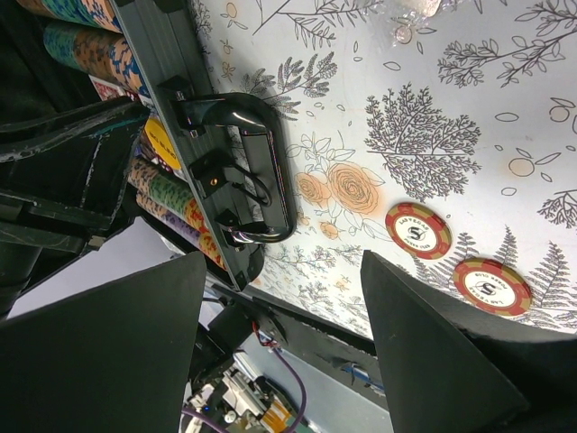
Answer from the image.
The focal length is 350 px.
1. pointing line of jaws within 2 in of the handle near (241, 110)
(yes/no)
yes
